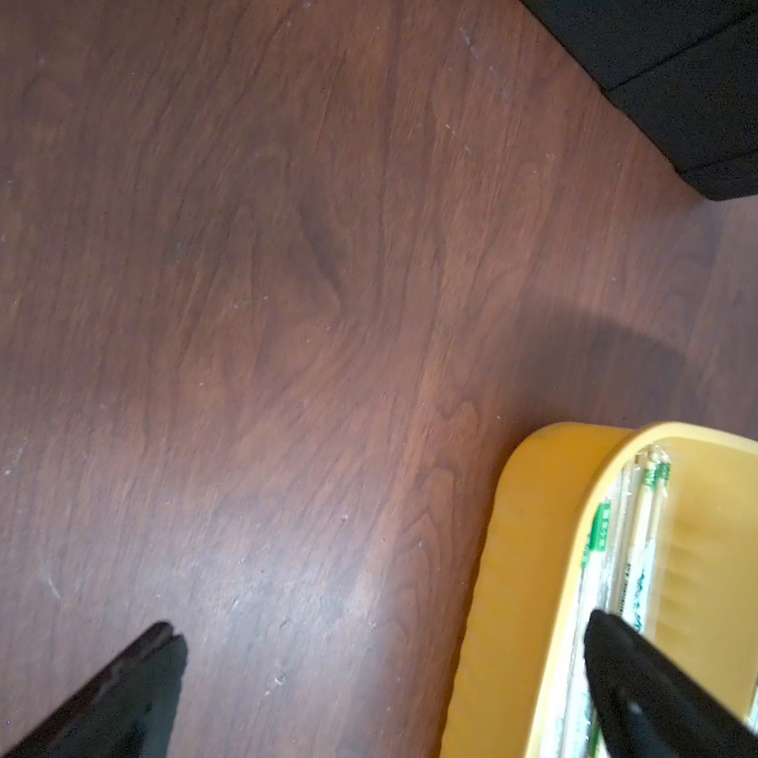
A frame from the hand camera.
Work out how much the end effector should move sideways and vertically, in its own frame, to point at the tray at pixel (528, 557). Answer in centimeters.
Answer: 6.1 centimeters to the right, 6.1 centimeters down
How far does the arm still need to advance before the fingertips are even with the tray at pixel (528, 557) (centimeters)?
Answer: About 7.4 centimeters
